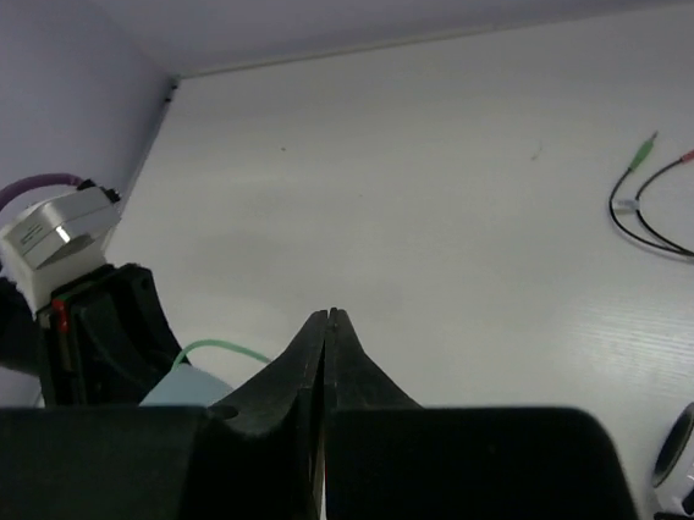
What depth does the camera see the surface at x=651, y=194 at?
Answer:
44.7 centimeters
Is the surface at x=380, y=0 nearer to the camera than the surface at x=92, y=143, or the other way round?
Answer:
the surface at x=380, y=0
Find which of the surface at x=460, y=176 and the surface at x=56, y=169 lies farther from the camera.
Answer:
the surface at x=56, y=169
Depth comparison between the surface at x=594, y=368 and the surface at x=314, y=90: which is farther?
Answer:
the surface at x=314, y=90
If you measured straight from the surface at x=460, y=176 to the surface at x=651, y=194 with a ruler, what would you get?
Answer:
18.8 centimeters
